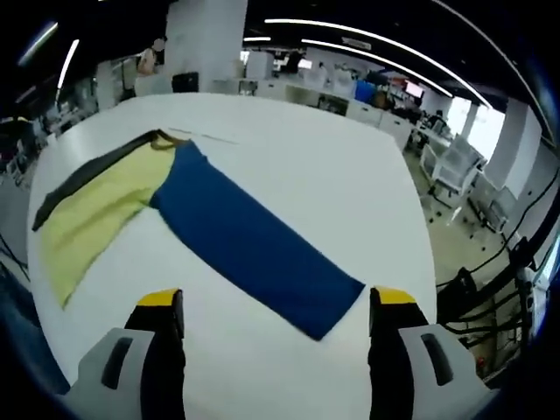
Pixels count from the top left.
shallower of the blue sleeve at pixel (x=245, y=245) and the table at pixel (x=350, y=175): blue sleeve
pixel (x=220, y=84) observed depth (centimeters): 246
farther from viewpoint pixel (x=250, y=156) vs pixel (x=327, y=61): pixel (x=327, y=61)
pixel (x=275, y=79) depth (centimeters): 205
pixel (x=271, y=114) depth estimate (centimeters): 65
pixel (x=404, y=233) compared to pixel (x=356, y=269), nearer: pixel (x=356, y=269)
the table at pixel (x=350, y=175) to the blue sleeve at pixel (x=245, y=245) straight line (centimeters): 28
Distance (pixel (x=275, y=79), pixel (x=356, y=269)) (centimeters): 262
